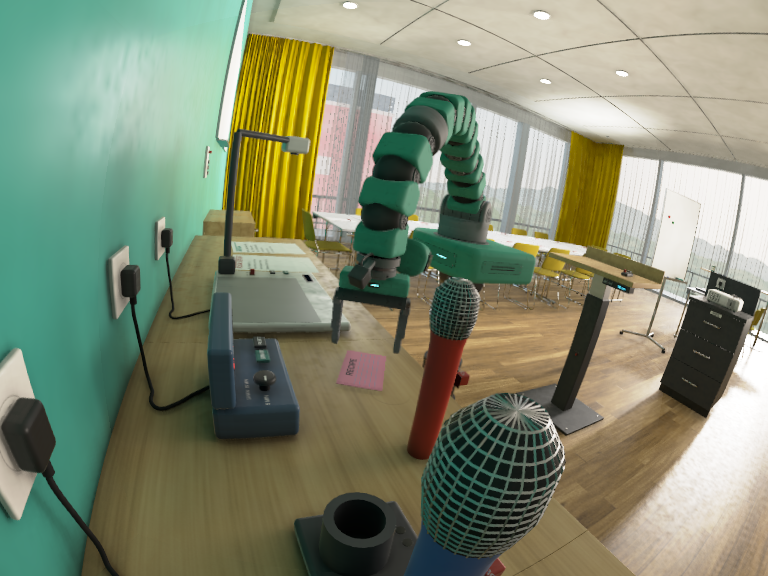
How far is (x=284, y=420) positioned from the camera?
0.418m

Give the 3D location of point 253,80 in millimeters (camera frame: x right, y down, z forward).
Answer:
(-2176, -3459, 5127)

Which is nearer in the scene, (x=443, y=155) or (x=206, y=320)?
(x=206, y=320)

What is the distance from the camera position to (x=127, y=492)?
10.80 inches

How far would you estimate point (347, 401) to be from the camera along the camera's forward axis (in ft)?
1.751

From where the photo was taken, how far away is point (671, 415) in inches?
82.37

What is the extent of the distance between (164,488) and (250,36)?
21.852 feet

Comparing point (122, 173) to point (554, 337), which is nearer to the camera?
point (122, 173)

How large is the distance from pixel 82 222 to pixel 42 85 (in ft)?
0.546

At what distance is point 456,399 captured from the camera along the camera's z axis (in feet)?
7.125

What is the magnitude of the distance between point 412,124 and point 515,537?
0.573m

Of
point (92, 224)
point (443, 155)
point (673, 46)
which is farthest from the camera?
point (673, 46)

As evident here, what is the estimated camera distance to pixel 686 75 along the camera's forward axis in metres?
3.027

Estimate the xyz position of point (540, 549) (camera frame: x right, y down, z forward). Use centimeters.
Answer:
(16.6, 27.7, 29.2)

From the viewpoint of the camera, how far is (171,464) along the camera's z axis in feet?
1.096

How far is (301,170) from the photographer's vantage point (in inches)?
236.13

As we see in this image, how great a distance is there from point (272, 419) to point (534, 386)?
2.433 metres

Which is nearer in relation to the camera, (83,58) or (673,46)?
(83,58)

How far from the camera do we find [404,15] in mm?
3902

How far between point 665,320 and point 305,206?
6.587 metres

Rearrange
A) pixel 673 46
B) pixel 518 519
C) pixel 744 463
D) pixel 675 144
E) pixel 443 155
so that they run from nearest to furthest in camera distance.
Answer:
1. pixel 518 519
2. pixel 443 155
3. pixel 744 463
4. pixel 673 46
5. pixel 675 144

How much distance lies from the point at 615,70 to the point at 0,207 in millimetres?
6025

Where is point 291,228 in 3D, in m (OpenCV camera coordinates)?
(-1.608, -1.034, 6.138)
